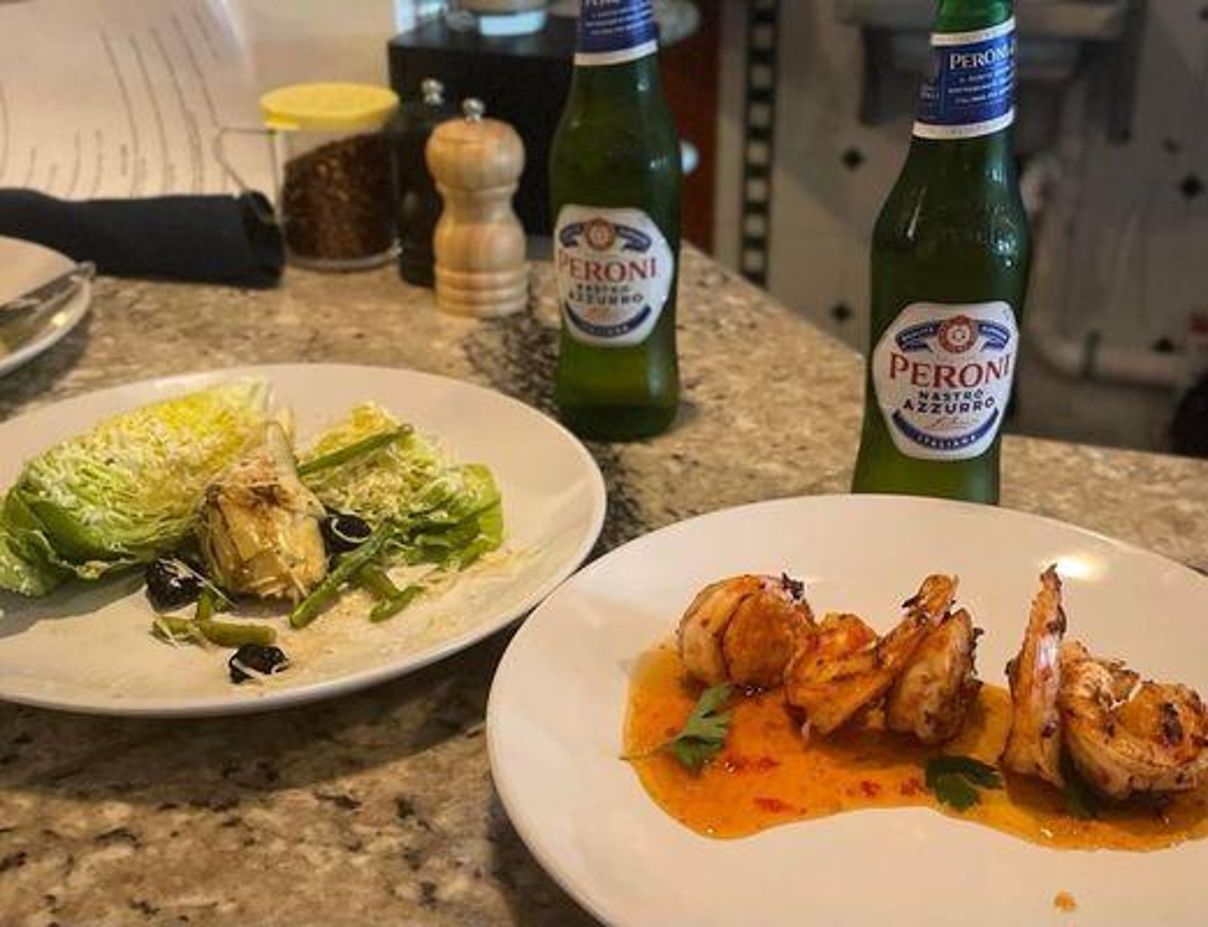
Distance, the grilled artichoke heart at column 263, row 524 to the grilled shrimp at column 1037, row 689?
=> 31.2 cm
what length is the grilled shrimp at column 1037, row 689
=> 7.2 cm
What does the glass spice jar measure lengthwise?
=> 10.8 cm
